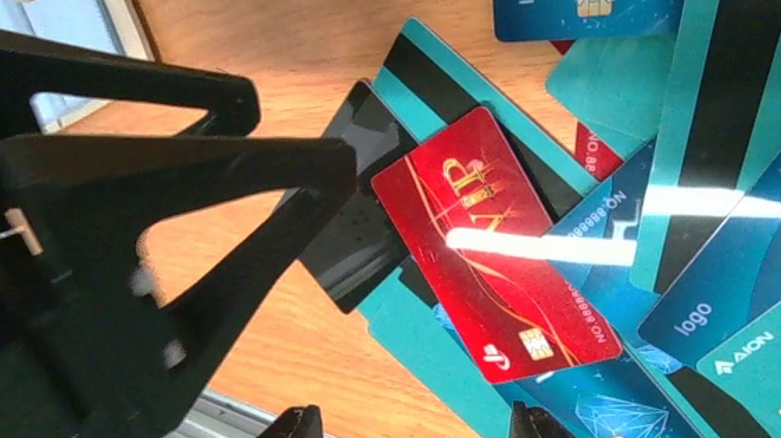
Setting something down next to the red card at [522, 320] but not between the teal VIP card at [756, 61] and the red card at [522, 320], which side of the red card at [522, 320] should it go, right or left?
Left
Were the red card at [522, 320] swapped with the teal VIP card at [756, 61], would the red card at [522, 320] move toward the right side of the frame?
Yes
